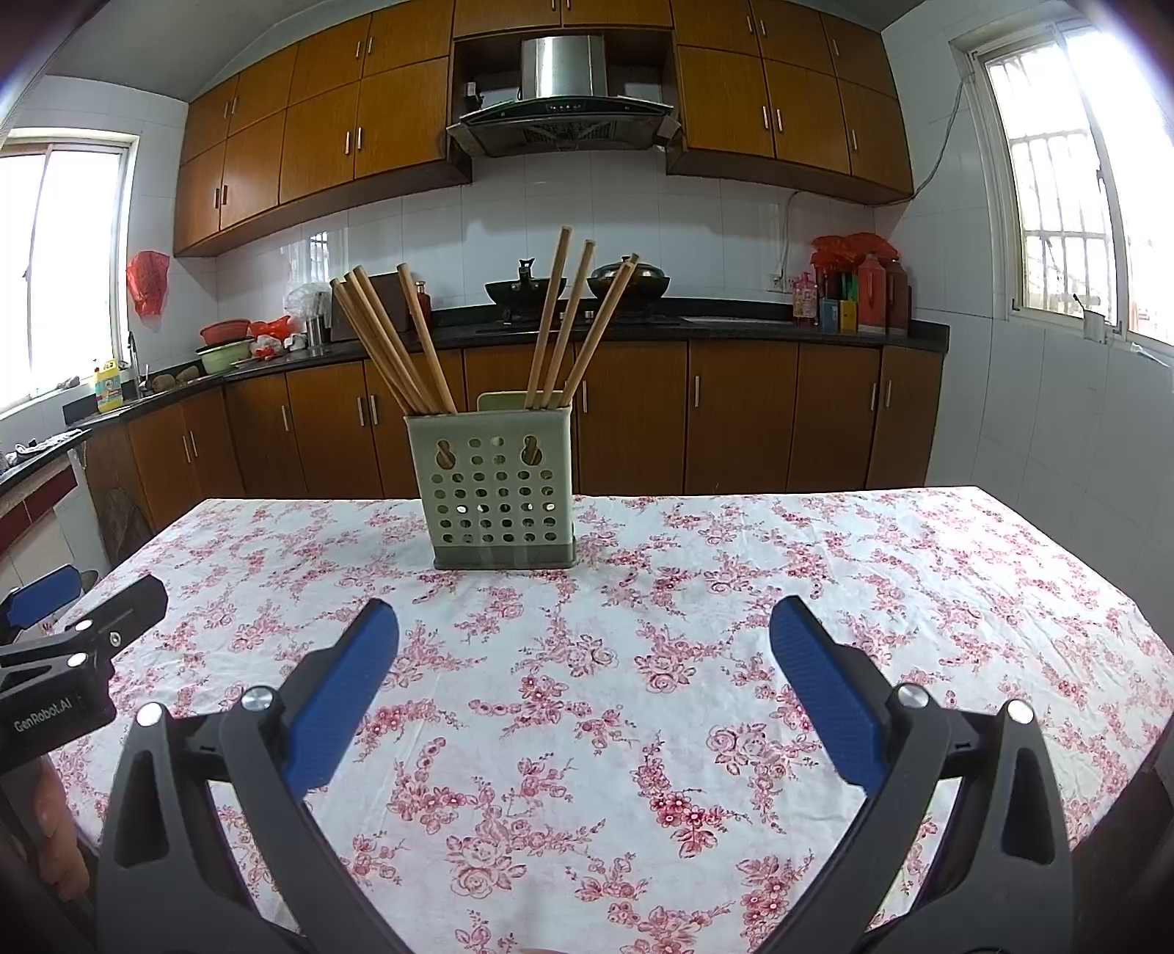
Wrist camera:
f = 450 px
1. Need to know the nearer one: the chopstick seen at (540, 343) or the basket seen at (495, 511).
Comparing the chopstick seen at (540, 343) and the basket seen at (495, 511), the smaller distance from the camera belongs to the chopstick.
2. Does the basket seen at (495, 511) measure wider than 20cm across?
no
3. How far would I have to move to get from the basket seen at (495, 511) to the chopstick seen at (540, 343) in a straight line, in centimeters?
The direct distance between the basket seen at (495, 511) and the chopstick seen at (540, 343) works out to 14.7cm.
